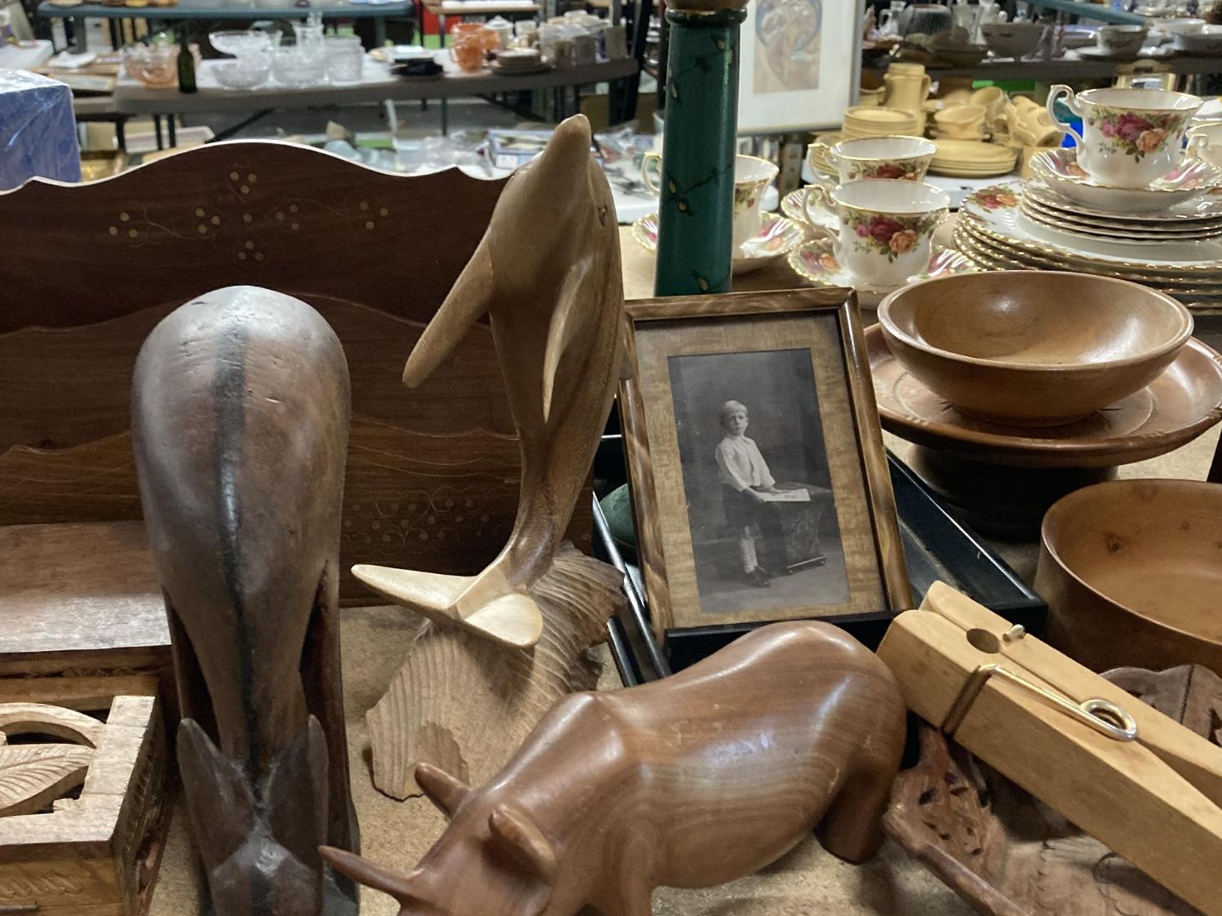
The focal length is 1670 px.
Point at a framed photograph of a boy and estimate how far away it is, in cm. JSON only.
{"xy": [757, 460], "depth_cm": 87.0}
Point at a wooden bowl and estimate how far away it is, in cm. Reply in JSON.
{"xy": [1034, 341], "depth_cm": 102.9}
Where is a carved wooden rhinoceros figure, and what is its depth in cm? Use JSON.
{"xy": [622, 827], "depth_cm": 68.4}
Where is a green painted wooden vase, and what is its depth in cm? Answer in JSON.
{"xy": [700, 136], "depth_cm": 95.1}
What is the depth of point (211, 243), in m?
0.96
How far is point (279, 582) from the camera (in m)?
0.65
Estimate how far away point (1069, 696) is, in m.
0.72
